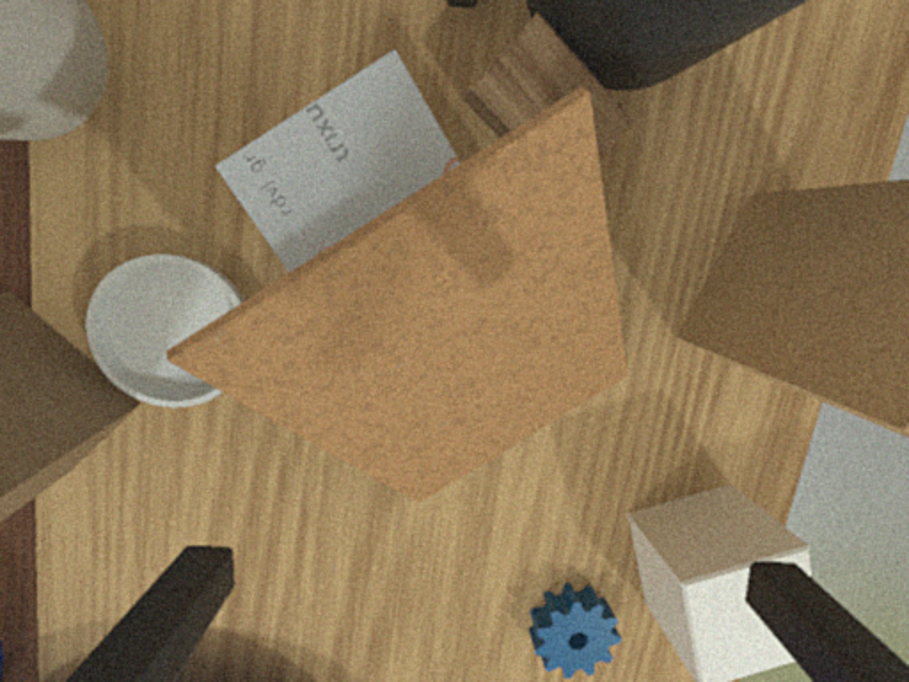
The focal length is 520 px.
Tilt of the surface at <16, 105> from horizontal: 88 degrees
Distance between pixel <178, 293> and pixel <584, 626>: 22.3 cm
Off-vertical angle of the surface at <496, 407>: 48 degrees
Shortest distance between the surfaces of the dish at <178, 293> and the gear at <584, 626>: 16.9 cm
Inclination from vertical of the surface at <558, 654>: 90 degrees
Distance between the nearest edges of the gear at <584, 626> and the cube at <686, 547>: 1.8 cm
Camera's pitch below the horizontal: 77 degrees
